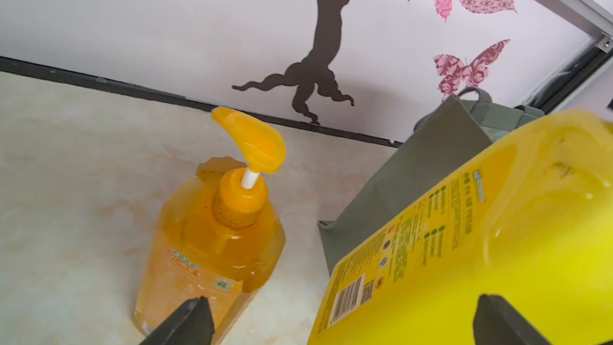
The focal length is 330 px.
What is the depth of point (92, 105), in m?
0.46
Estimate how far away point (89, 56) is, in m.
0.49
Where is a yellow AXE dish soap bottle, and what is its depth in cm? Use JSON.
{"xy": [530, 247], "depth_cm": 12.4}
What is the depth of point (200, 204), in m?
0.23
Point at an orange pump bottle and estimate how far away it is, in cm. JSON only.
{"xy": [212, 247], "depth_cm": 22.7}
